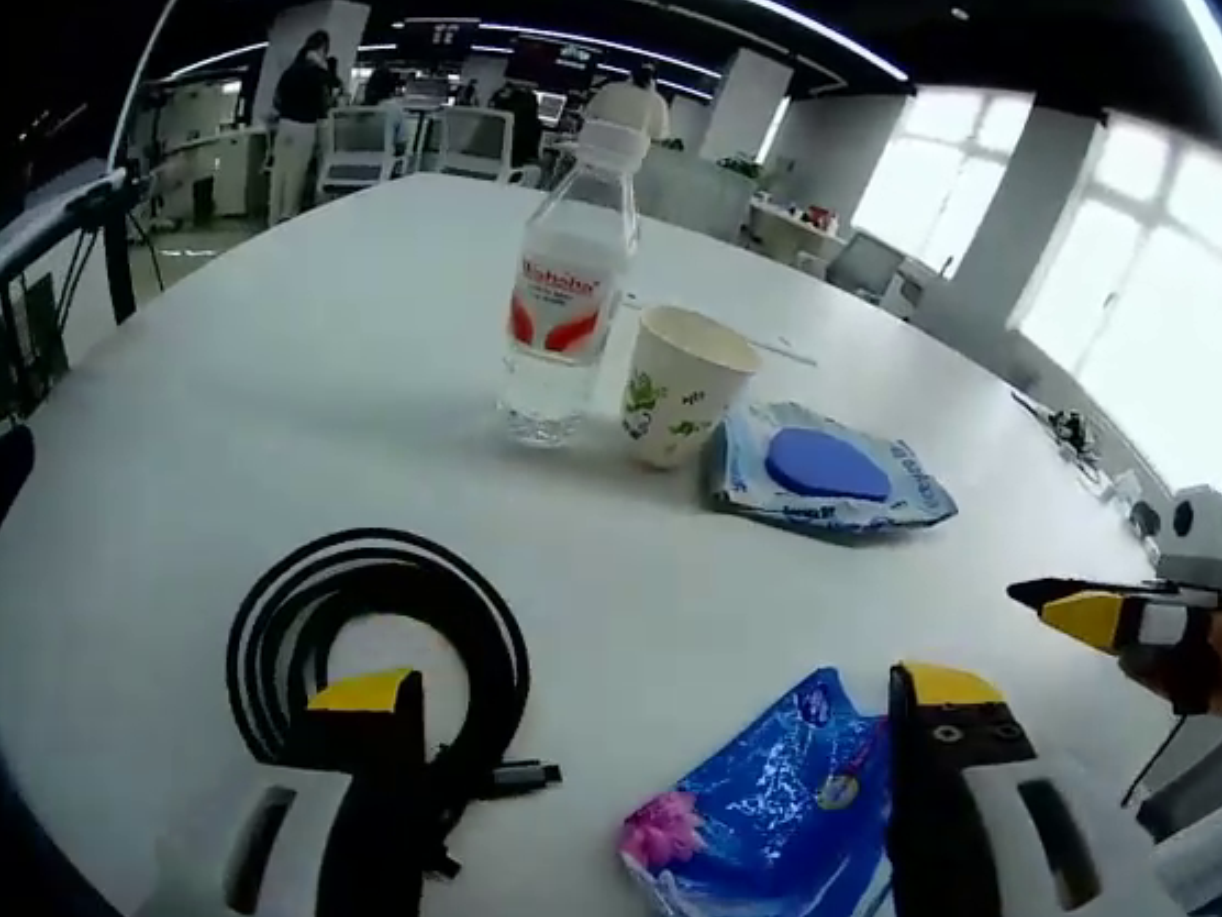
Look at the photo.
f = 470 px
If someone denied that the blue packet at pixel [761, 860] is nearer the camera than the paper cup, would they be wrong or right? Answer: wrong
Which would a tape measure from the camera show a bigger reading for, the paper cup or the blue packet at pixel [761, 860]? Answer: the paper cup
